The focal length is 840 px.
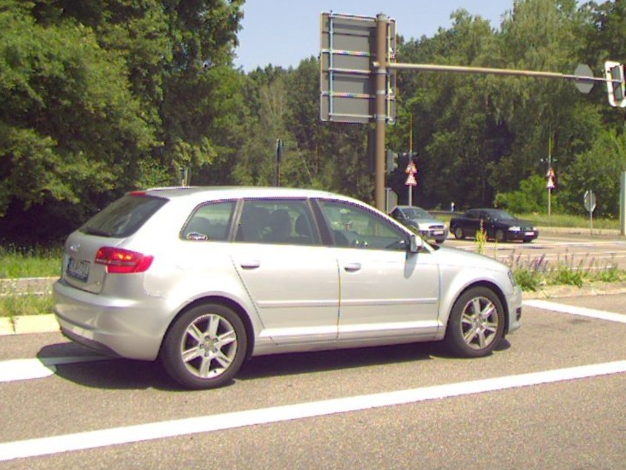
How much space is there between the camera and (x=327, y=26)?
23.0m

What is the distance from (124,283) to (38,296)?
9.87ft

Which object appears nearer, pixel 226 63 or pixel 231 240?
pixel 231 240

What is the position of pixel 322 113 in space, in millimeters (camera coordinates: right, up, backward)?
(269, 3244, -23165)

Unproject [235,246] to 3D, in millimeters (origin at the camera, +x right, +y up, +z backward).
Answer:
(-581, -79, -6194)

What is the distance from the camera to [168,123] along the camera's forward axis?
32.8m

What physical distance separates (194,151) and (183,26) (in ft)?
19.1

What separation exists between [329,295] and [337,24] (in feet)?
58.2

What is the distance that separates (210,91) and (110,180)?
28.1 feet

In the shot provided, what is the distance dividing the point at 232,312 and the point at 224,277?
33 cm

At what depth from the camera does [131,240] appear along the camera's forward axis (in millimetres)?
5831

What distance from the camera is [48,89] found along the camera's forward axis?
22.5 metres

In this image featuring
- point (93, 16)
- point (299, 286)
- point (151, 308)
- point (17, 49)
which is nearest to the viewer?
point (151, 308)

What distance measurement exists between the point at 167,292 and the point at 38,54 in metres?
16.4

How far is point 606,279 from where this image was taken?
488 inches

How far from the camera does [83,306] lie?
5.93 meters

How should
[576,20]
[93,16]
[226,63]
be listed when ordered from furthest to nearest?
[576,20] > [226,63] > [93,16]

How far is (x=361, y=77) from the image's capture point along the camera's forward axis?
77.2 feet

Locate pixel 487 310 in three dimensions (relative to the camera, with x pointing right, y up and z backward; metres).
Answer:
(1.55, -0.64, -7.52)

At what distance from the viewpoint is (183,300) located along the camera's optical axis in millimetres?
5990

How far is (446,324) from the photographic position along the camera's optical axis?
23.5 ft

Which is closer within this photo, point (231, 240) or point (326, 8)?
point (231, 240)

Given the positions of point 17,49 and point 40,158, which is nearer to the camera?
point 17,49
